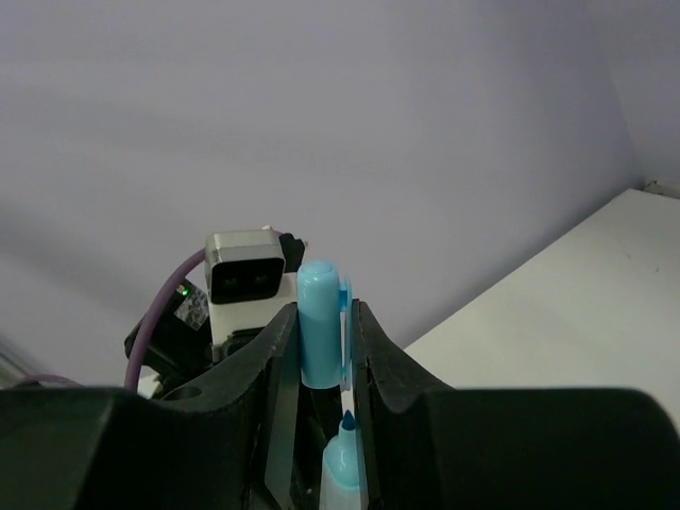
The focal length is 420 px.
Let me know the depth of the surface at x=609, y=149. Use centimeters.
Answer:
70.1 cm
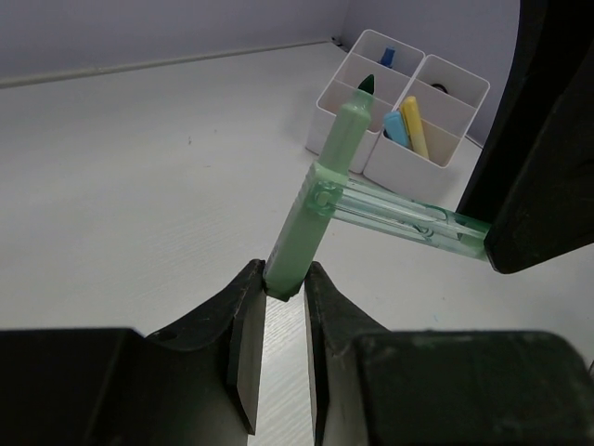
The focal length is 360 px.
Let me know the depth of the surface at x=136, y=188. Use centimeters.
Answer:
40.5 cm
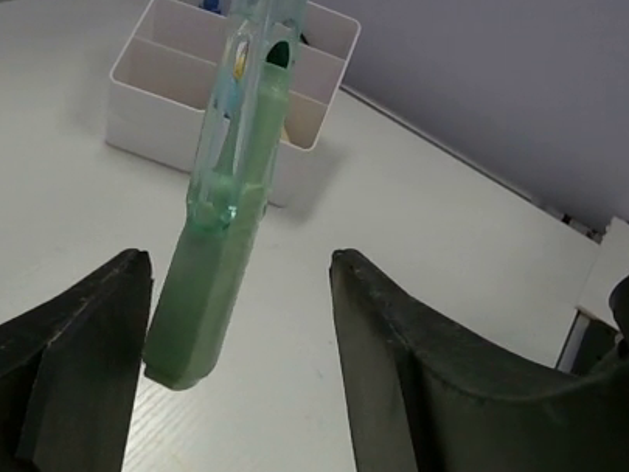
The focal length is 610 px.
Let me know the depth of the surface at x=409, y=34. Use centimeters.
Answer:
73.4 cm
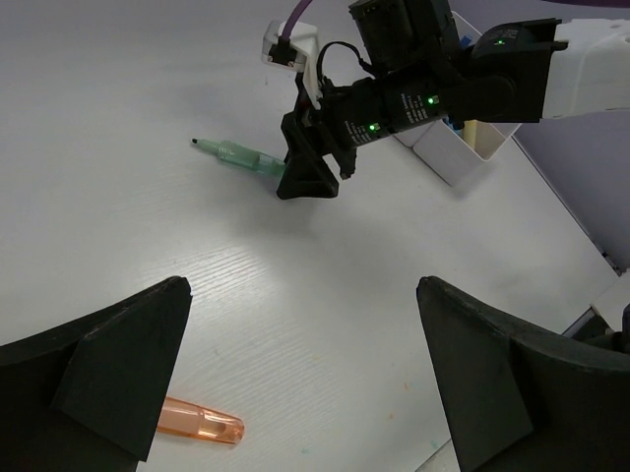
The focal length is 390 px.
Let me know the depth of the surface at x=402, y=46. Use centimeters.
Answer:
30.3 cm
